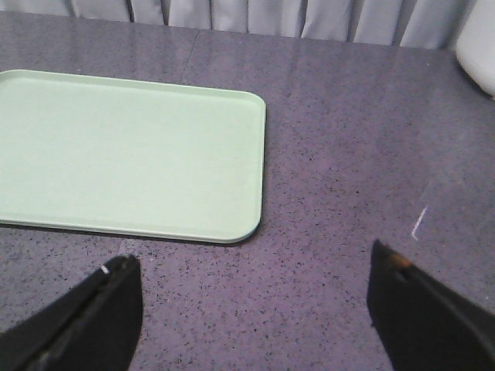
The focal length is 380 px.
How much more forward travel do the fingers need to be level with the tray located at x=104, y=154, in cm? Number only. 31.5
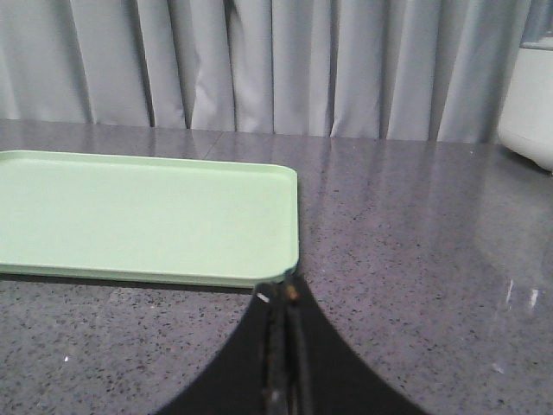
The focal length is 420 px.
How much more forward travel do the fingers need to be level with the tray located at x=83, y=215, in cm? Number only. 26.4
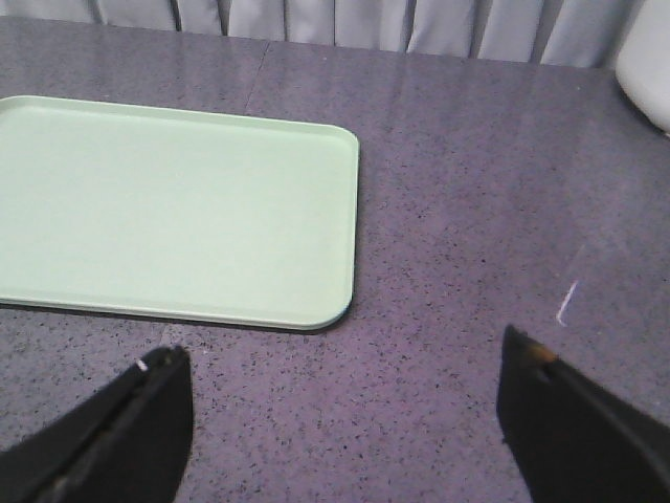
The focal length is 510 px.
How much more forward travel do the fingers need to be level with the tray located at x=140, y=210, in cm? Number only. 31.6
